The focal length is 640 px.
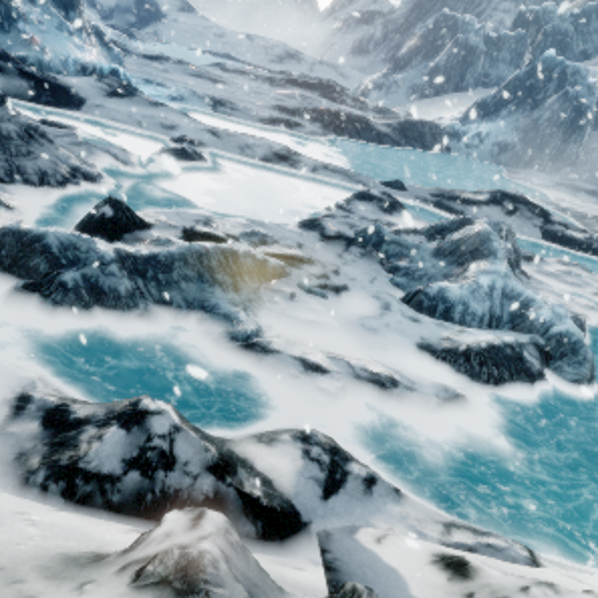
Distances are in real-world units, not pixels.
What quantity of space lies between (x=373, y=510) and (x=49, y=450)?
253cm

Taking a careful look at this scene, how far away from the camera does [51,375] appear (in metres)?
5.69

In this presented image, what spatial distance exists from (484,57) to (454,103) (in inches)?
259

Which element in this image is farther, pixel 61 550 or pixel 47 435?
pixel 47 435

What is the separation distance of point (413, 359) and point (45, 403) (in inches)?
196

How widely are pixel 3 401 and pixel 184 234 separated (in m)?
4.81

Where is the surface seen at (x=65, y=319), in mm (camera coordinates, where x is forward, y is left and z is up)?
(6685, 2518, -232)

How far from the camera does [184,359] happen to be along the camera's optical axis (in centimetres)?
694

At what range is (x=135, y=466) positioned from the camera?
4.22 metres

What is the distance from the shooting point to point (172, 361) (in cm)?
690

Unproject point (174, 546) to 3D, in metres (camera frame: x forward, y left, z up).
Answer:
(2.86, 0.59, -1.17)

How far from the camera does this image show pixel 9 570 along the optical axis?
2.87m

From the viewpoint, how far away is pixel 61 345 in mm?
6487

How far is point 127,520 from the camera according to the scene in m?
4.10

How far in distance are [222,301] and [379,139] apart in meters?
24.8

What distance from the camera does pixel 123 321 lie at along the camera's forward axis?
6981mm

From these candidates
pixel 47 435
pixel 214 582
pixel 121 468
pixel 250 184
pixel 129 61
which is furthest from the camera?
pixel 129 61

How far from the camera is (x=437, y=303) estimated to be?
9.96 metres

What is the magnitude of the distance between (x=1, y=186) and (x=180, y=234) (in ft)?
10.0

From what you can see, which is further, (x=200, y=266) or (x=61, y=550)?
(x=200, y=266)

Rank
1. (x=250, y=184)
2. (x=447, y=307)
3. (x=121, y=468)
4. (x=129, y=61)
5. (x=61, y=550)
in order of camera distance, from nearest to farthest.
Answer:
(x=61, y=550) < (x=121, y=468) < (x=447, y=307) < (x=250, y=184) < (x=129, y=61)

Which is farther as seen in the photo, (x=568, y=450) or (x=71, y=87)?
(x=71, y=87)

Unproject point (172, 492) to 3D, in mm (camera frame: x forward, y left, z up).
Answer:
(4210, 880, -1332)
